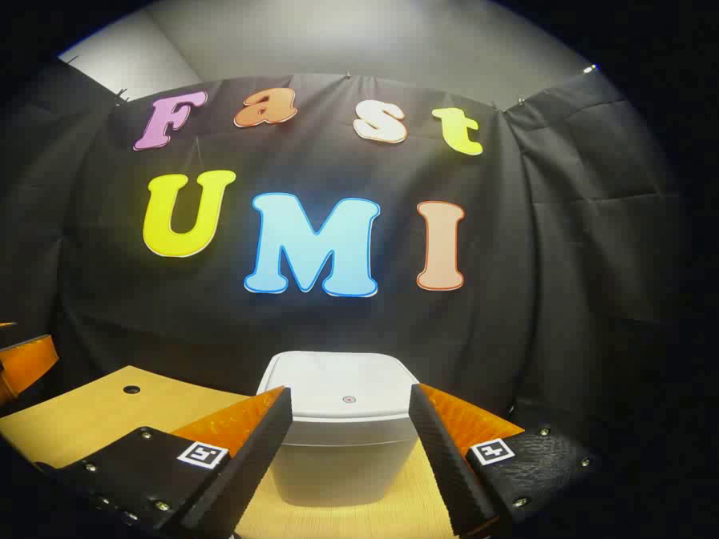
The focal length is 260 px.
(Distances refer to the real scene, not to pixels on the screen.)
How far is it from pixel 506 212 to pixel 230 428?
3.154 ft

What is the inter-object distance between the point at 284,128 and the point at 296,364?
0.773 m

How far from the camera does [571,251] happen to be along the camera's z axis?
0.637 metres

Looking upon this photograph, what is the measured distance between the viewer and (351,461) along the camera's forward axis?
21.2 centimetres

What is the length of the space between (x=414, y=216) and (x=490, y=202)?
1.046 ft

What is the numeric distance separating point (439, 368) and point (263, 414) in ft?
2.435

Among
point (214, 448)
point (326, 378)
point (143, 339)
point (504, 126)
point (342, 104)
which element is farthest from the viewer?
point (504, 126)

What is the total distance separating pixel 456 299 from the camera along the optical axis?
0.745 meters

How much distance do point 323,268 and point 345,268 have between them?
60 millimetres

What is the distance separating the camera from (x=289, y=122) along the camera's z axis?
2.255 feet

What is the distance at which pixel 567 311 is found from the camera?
2.041 ft

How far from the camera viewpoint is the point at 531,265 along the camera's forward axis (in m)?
0.775

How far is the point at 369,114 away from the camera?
74.0 cm

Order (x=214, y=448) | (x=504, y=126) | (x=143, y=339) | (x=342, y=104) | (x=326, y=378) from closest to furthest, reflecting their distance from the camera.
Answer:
(x=214, y=448) < (x=326, y=378) < (x=143, y=339) < (x=342, y=104) < (x=504, y=126)

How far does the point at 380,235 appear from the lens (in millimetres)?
709

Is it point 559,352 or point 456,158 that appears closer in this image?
point 559,352

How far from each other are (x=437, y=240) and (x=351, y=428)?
646 mm

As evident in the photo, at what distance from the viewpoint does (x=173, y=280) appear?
587 mm

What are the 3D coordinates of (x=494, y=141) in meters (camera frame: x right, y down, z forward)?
(0.558, -0.609, 0.828)

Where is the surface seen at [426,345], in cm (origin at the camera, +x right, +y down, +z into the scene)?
(20.4, 25.7, 71.9)

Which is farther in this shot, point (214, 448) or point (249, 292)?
point (249, 292)

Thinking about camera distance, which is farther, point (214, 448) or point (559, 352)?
point (559, 352)

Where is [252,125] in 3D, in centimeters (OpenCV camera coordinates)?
(-34.6, -54.2, 65.9)
